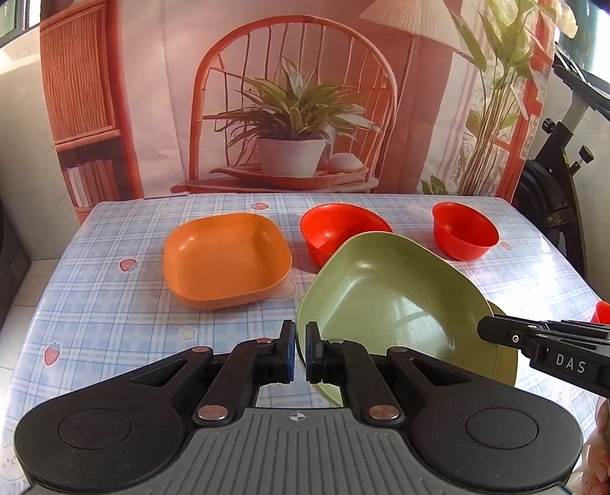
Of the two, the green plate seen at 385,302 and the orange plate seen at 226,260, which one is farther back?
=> The orange plate
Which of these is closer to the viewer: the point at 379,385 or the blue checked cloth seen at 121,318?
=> The point at 379,385
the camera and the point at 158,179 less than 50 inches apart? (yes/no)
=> Yes
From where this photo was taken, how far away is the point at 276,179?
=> 608 millimeters
